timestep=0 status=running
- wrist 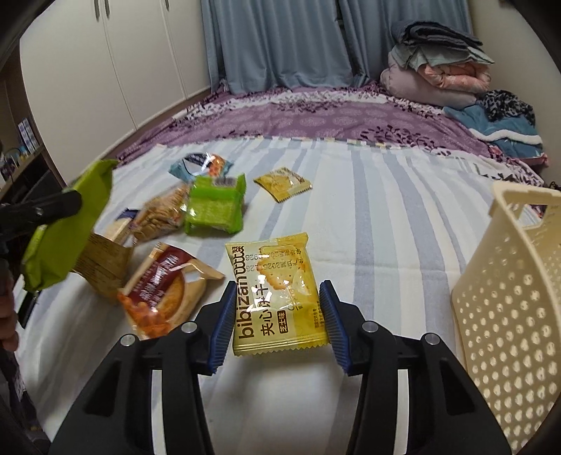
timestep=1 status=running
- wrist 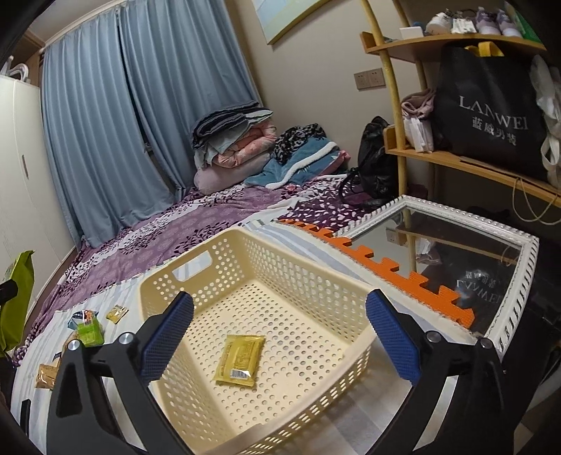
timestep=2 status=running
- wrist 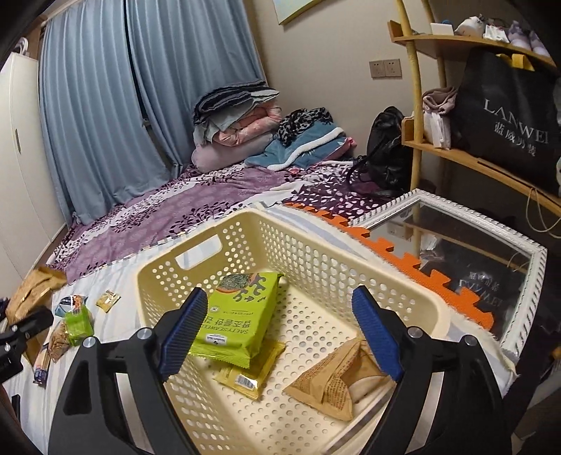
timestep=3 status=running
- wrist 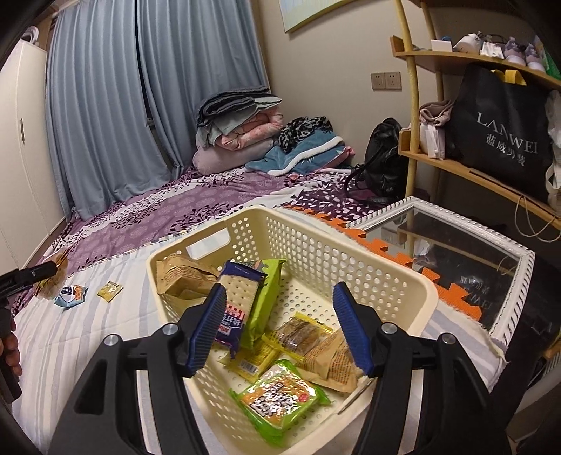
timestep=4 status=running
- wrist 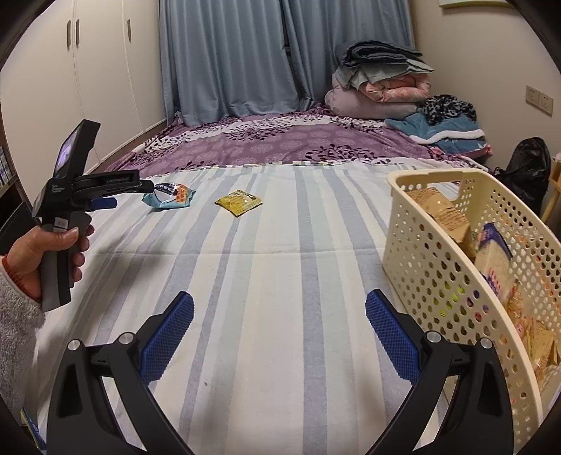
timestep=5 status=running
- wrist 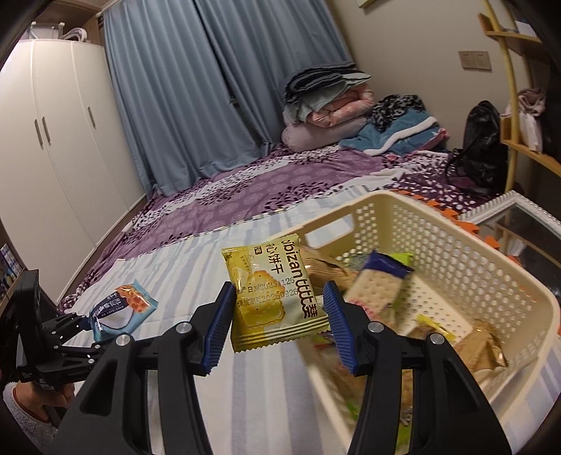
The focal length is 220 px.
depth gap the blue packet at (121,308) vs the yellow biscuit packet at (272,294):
9 centimeters
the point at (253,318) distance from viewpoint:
11 centimeters
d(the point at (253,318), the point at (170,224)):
107 centimeters
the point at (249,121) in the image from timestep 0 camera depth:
78 centimeters
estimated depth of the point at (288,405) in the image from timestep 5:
17 centimeters
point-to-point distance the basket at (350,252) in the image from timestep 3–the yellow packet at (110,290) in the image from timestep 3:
49 centimeters
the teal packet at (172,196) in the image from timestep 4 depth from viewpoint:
40 centimeters
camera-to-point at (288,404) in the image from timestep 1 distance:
17 centimeters
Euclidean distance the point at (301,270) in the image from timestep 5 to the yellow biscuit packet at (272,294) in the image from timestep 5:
2 centimeters
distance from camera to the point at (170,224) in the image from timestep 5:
102 centimeters
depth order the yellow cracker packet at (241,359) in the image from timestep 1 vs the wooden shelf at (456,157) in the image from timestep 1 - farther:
the wooden shelf
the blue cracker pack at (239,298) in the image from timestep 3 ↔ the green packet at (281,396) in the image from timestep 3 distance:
11 centimeters
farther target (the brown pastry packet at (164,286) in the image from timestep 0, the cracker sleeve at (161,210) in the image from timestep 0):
the cracker sleeve
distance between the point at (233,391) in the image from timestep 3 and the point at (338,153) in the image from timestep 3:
119 centimeters
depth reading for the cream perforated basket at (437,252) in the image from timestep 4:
12 centimeters
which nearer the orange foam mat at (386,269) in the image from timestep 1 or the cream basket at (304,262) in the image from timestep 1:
the cream basket
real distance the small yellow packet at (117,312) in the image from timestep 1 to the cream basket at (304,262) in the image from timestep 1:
47 centimeters
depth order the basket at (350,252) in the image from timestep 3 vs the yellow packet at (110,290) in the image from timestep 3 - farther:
the yellow packet
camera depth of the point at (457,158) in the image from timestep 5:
57 centimeters
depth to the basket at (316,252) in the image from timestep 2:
22 centimeters
